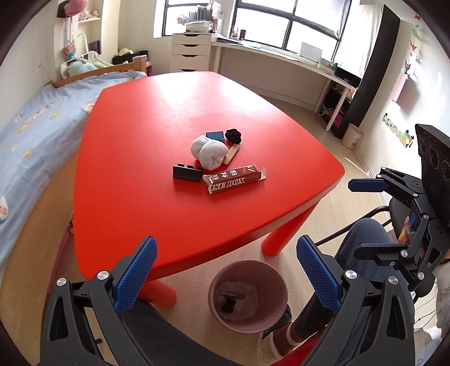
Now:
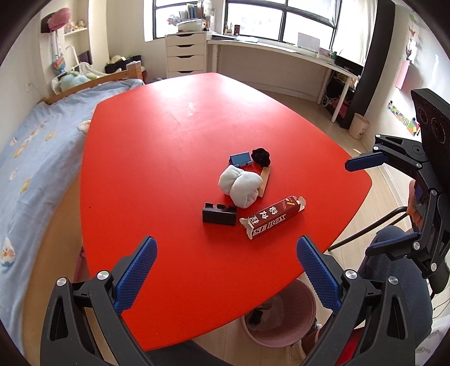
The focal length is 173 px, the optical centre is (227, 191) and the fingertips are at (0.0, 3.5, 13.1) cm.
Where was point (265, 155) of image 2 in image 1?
[236, 134]
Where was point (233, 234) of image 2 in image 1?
[196, 188]
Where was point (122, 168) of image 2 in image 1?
[116, 139]
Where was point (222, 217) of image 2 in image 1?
[188, 173]
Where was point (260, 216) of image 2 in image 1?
[220, 175]
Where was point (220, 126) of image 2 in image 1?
[205, 113]
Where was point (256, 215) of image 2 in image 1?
[217, 174]
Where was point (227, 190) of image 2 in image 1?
[196, 155]
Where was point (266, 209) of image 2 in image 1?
[227, 171]
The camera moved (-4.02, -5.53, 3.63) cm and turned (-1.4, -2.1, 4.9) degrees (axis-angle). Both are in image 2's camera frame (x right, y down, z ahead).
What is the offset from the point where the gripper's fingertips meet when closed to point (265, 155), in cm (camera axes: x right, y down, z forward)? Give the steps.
In image 1: (236, 134)
Lens distortion: small
Without the rotation = (236, 134) rotated by (1.4, 2.1, -4.9) degrees = (237, 128)
Shift in x = 237 - 265 = -28 px
Pixels from centre = 237 - 227 = 10 px
Depth = (focal length * move right - pixels from centre * move ahead) / shift = (173 * (-4.02) - 10 * 3.63) / (-28) = (-695.46 - 36.3) / (-28) = -731.76 / (-28) = 26.1 cm
Right of the camera ≈ 6.0 cm
Down from the camera ≈ -5.5 cm
From the fingertips = (right, down, depth) - fingertips = (6.0, -5.5, 26.1) - (0.0, 3.5, 13.1) = (6.0, -9.0, 13.0) cm
Between the fingers? no
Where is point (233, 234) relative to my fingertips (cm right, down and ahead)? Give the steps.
In image 1: (196, 188)
Lens distortion: small
Without the rotation = (196, 188) rotated by (1.4, 2.1, -4.9) degrees = (202, 186)
Shift in y = 186 - 234 = -48 px
Pixels from centre = 186 - 191 = -5 px
Depth = (focal length * move down - pixels from centre * move ahead) / shift = (173 * (-5.53) - (-5) * 3.63) / (-48) = (-956.69 - (-18.15)) / (-48) = -938.54 / (-48) = 19.6 cm
Right of the camera = (x - centre x) * depth / focal length = (233 - 227) * 19.6 / 173 = 0.7 cm
Down from the camera = (y - centre y) * depth / focal length = (234 - 191) * 19.6 / 173 = 4.9 cm
From the fingertips = (right, down, depth) - fingertips = (0.7, 4.9, 19.6) - (0.0, 3.5, 13.1) = (0.7, 1.4, 6.5) cm
Between the fingers? no
